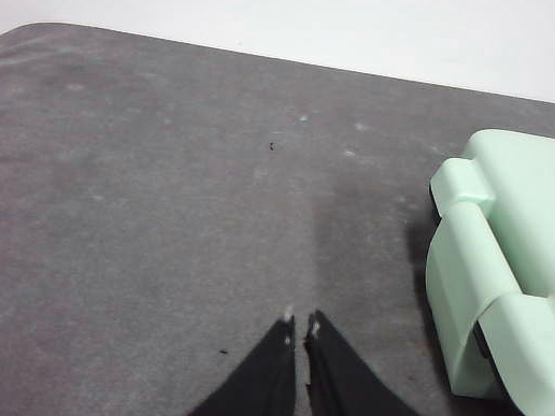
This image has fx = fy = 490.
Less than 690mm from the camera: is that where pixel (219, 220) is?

Yep

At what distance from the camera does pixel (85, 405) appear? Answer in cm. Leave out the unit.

22.3

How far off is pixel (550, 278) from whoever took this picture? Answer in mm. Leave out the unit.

207

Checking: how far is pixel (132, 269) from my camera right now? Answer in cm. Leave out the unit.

29.9

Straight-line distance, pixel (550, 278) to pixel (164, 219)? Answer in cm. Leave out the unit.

24.1

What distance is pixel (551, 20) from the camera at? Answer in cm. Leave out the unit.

64.0

